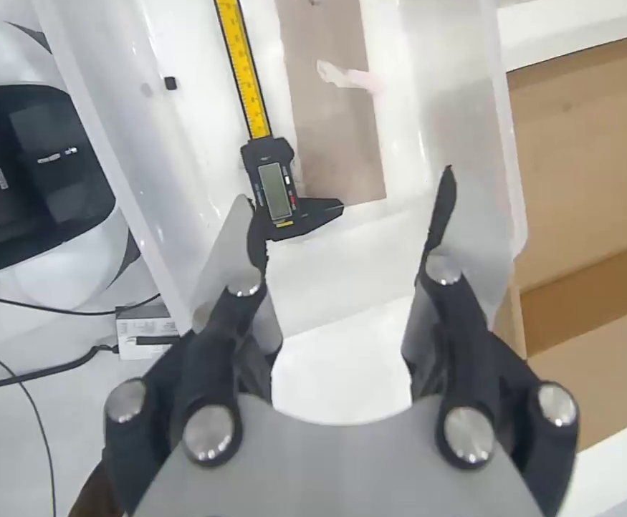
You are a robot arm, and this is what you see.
Input: is the small pale pink scrap at pixel x=347, y=76 closer than 15 cm to the camera
A) No B) Yes
Output: A
Input: Which sits further from the lens, the digital caliper at pixel x=239, y=46 or pixel x=542, y=355?
A) the digital caliper at pixel x=239, y=46 B) pixel x=542, y=355
Output: B
Input: How far does the digital caliper at pixel x=239, y=46 sit from pixel x=243, y=250?
A) 9 cm B) 18 cm
Output: B
Input: What distance separates the brown board at pixel x=319, y=40 from the camera?
A) 15 cm B) 22 cm C) 10 cm
Output: B
Input: Could you estimate how far pixel x=72, y=275 is from the camera?
A) 150 cm B) 31 cm C) 69 cm D) 14 cm
Output: C
Input: How far into the scene is pixel x=168, y=298, counting from the camera?
A) 36 cm B) 18 cm
Output: B
